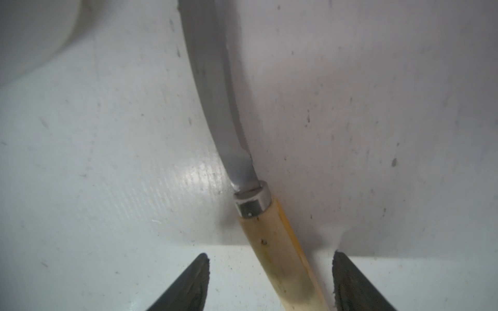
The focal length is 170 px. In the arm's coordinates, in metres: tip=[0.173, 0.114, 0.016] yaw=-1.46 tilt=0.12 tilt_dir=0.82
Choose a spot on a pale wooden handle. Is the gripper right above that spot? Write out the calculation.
Pale wooden handle: at (271, 236)
Spot straight below the gripper: (261, 260)
Gap right in the picture: about 0.005 m
Gap up in the picture: about 0.025 m
Picture right, in the arm's axes = (cos(yaw), sin(yaw)) = (cos(-1.46), sin(-1.46)) = (0.111, -0.994)
Picture up, in the arm's axes = (-sin(yaw), cos(yaw)) = (0.994, 0.111)
Move = gap right * picture right + gap up * picture up = 0.005 * (0.111, -0.994) + 0.025 * (0.994, 0.111) = (0.025, -0.002) m
Target = tip + move = (0.173, 0.114) + (0.025, -0.002) = (0.198, 0.112) m
Length of the move = sqrt(0.025^2 + (-0.002)^2) = 0.025 m
Lined up (within 0.02 m)? 0.025 >= 0.02, so no
